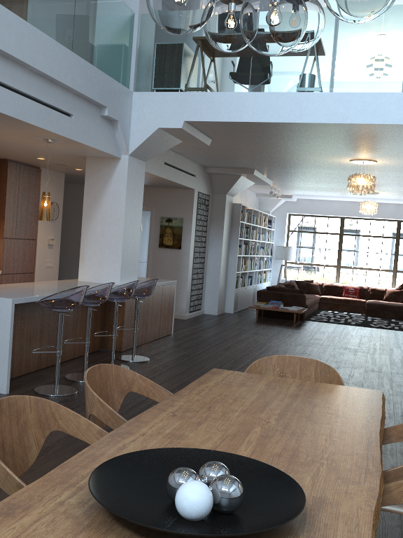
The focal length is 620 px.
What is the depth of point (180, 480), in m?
1.662
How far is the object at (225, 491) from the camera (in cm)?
166.6
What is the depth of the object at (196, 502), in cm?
161.3
